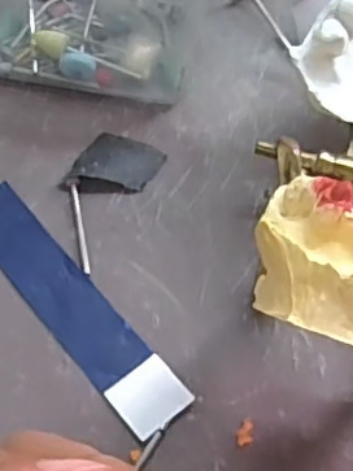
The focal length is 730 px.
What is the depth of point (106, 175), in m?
0.259
